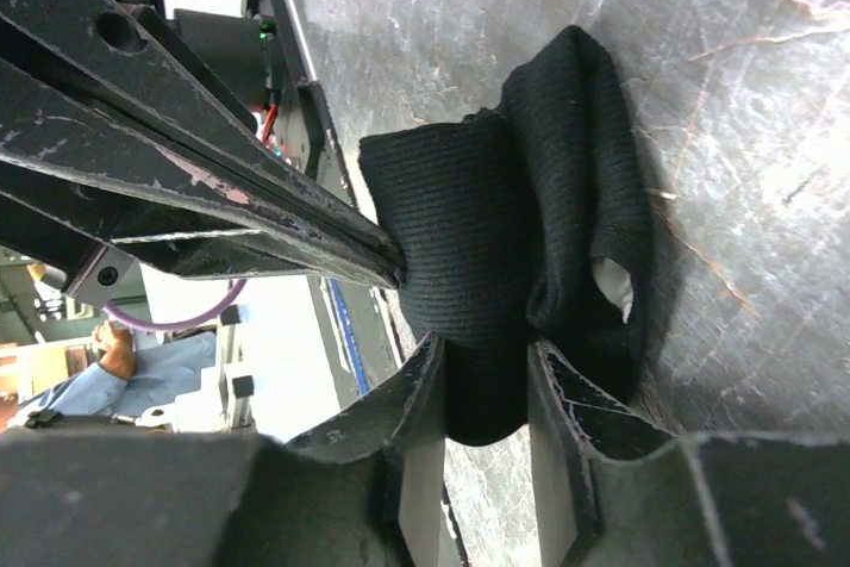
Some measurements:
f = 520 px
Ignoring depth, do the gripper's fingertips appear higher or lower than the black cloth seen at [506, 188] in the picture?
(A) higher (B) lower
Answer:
B
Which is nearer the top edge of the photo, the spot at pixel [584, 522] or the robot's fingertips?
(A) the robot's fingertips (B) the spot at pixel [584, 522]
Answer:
A
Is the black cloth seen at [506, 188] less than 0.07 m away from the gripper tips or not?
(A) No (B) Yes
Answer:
B
